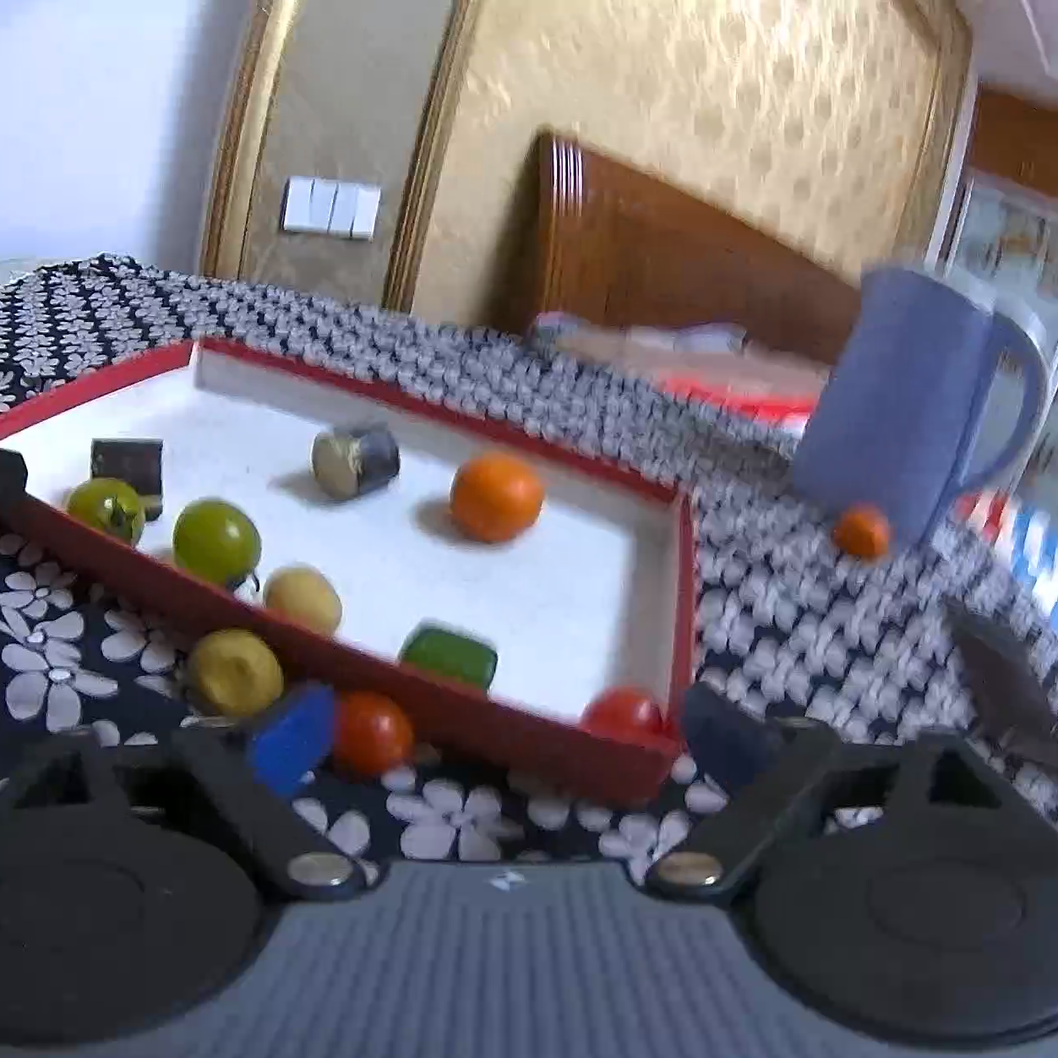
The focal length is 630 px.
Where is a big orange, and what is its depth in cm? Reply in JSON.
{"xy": [497, 493], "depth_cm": 28.6}
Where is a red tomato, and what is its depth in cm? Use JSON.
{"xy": [624, 711], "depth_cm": 19.6}
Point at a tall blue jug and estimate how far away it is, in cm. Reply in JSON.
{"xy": [891, 428], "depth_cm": 44.0}
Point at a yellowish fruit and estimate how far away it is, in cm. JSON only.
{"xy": [234, 669], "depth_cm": 17.3}
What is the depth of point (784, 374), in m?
1.540
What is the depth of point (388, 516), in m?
0.298
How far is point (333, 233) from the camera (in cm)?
101.1
